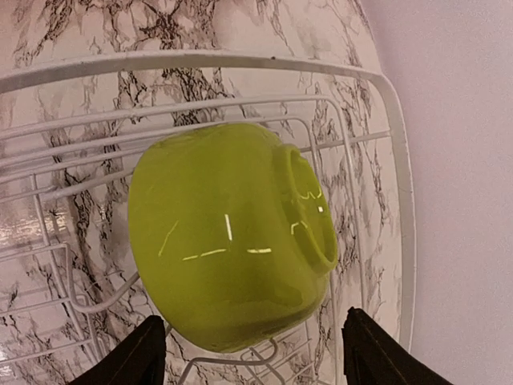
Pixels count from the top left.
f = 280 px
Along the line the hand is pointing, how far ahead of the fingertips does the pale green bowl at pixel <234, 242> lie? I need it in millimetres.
Around 9 mm to go.
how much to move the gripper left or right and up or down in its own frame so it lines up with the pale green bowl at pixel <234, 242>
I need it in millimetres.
You'd move 6 mm left and 35 mm up.
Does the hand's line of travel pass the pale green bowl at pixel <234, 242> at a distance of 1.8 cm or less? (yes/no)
no
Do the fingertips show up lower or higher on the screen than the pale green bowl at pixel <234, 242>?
The fingertips are lower in the picture.
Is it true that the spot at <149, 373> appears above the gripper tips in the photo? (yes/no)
No.
